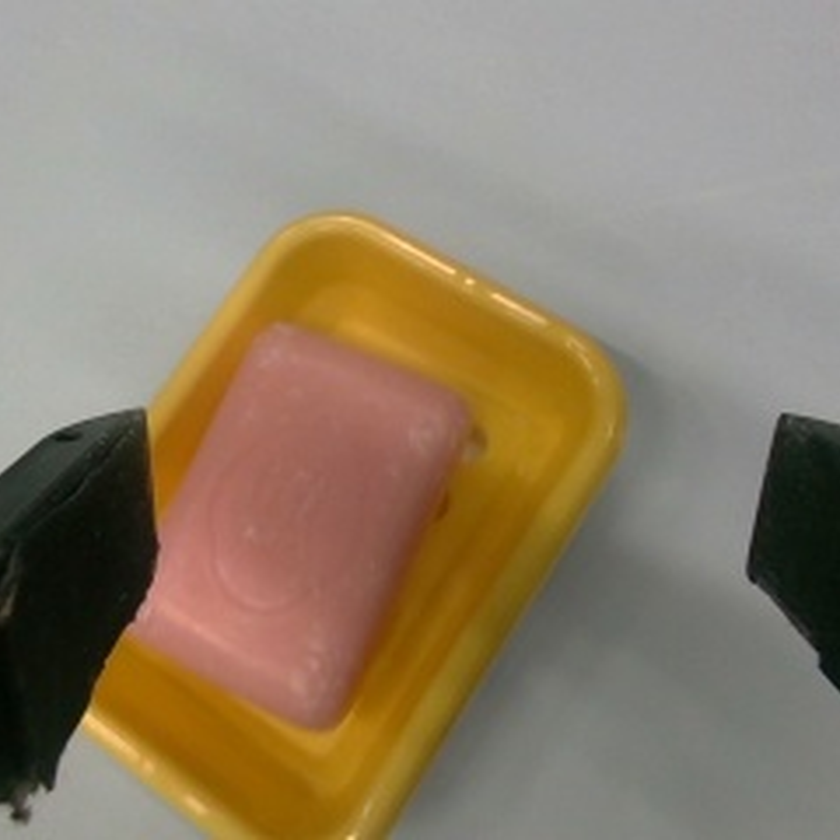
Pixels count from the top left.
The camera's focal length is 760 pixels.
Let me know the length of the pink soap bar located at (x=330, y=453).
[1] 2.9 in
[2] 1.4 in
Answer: 1
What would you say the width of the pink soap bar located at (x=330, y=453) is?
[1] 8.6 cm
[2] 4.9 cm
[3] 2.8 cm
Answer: 2
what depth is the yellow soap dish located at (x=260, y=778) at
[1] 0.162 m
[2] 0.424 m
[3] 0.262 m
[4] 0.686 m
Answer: 1
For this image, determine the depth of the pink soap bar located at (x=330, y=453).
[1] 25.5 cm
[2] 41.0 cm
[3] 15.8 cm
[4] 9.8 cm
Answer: 3
